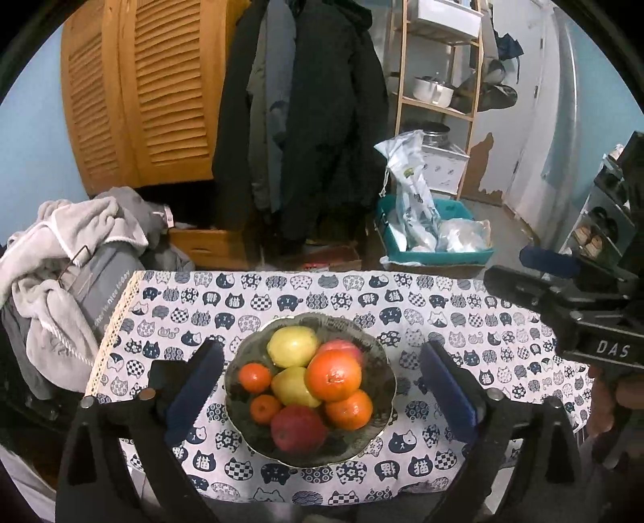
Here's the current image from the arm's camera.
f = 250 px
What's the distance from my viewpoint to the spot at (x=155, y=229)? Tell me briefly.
Approximately 68.4 centimeters.
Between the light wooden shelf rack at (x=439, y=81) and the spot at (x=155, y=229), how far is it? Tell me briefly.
Looks like 109.3 centimeters.
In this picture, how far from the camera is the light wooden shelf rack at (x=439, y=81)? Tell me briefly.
Maybe 58.6 centimeters.
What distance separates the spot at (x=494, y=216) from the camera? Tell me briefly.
150.5 centimeters or so.
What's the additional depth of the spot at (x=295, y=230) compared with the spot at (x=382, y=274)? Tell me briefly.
About 15.6 centimeters further away.
